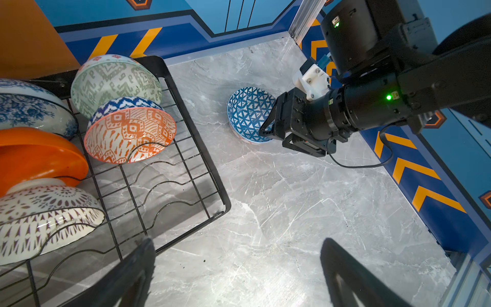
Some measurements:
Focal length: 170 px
Q1. For someone facing the lens head-on, which arm, left or right, could reach the plain orange bowl at (36, 154) without crossing their body?
A1. right

Q2. To centre the white lattice bowl at (53, 218) by extending the frame, which side should I extend, left or right?
A2. left

